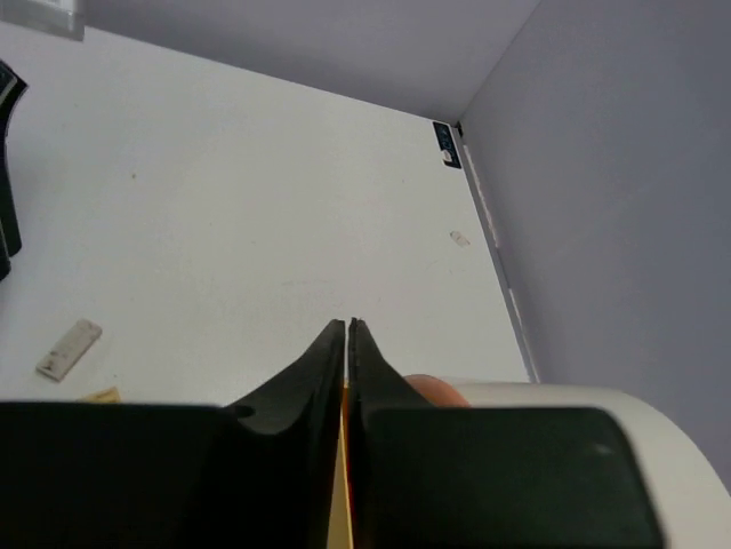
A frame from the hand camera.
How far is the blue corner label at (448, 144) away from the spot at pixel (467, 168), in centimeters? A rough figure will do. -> 6 cm.
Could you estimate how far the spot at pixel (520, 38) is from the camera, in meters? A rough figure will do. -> 0.74 m.
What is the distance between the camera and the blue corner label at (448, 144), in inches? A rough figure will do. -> 31 in.
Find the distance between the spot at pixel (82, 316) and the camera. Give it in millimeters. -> 408 mm.
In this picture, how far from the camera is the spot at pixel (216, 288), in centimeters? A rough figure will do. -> 48 cm.
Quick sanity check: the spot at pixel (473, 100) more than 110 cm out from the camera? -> No.
